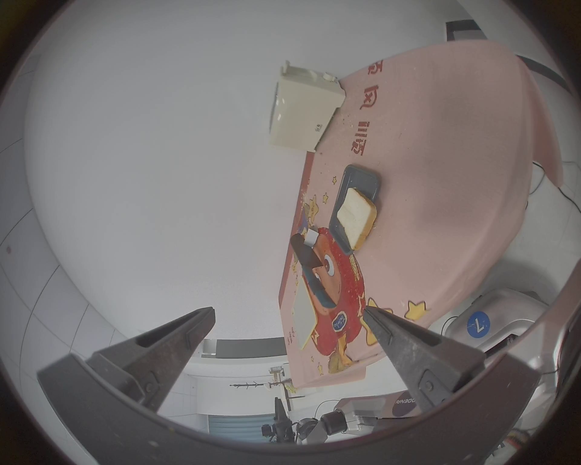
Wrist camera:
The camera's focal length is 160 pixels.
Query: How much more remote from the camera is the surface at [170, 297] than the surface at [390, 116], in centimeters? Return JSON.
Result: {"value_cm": 70.1}
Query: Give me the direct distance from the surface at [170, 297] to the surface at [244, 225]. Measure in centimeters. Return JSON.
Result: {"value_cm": 80.8}
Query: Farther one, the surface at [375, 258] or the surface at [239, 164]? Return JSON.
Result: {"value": "surface at [239, 164]"}
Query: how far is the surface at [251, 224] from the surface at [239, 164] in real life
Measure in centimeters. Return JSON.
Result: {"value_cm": 27.3}
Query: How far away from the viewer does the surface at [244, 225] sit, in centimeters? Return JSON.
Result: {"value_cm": 71.7}
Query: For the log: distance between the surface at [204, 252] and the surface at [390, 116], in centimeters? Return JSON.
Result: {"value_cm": 88.7}
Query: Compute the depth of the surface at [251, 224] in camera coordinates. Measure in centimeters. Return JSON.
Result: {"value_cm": 72.0}
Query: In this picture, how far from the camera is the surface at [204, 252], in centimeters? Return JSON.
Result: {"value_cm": 76.2}
